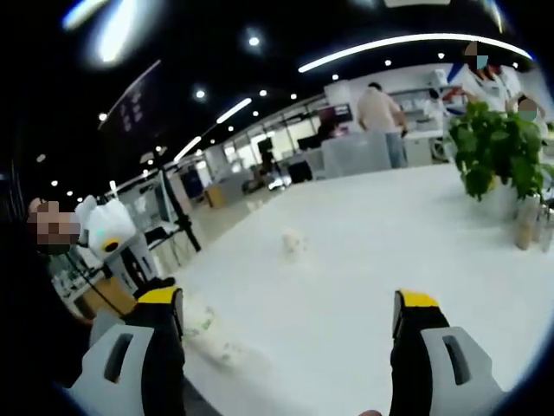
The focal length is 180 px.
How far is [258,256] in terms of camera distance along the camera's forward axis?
1.828ft

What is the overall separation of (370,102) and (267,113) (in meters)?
4.218

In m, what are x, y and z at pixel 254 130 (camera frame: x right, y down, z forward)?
(-1.045, -2.622, 5.523)

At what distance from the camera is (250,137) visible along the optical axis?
5.565 meters

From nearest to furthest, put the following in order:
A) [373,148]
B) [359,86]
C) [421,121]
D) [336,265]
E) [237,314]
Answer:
[237,314]
[336,265]
[373,148]
[421,121]
[359,86]

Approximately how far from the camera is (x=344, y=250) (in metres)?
0.440

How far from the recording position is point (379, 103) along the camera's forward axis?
190.4cm

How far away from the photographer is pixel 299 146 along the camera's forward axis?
204.63 inches

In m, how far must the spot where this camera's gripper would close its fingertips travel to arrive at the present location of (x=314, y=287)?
0.256

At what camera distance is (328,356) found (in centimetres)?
20.0

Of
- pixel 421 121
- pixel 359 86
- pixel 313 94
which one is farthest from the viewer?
pixel 313 94

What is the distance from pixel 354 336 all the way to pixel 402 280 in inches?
5.61

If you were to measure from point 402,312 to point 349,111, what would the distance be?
10.822 feet

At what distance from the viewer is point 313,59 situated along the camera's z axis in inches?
115.98

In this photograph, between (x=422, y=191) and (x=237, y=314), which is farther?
(x=422, y=191)

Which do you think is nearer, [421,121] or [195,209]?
[421,121]

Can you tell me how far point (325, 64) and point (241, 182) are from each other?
411.1 cm

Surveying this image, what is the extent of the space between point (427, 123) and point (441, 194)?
4.591m

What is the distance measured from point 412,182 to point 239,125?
577.3 centimetres

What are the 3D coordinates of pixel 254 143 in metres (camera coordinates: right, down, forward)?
(-1.010, -2.186, 5.615)

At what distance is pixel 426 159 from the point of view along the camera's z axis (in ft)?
6.790

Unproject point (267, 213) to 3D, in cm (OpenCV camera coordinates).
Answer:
(-9.2, 1.3, 92.7)

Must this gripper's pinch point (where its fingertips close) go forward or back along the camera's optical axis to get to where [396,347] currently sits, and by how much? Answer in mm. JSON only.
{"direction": "back", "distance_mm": 71}

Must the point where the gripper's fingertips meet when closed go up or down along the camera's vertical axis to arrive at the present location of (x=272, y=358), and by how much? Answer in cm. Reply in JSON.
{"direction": "down", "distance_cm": 17.9}

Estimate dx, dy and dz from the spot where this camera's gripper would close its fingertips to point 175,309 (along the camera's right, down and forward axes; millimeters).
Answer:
(-69, -4, -55)

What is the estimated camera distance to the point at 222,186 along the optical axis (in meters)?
5.197

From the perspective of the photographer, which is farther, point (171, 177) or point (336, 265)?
point (171, 177)
